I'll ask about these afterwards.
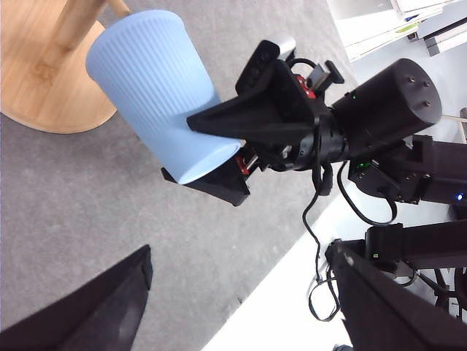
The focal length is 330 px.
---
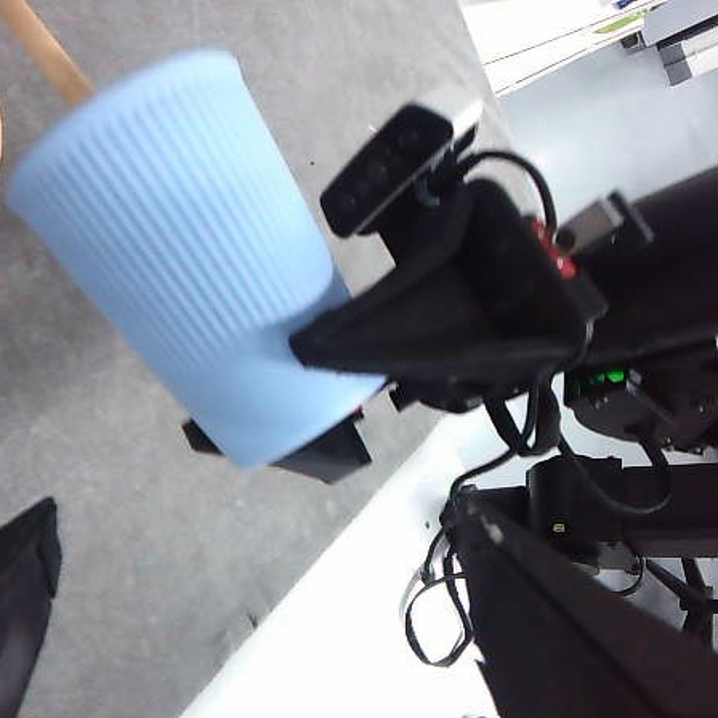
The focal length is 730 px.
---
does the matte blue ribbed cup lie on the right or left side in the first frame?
left

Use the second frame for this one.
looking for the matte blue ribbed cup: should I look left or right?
left

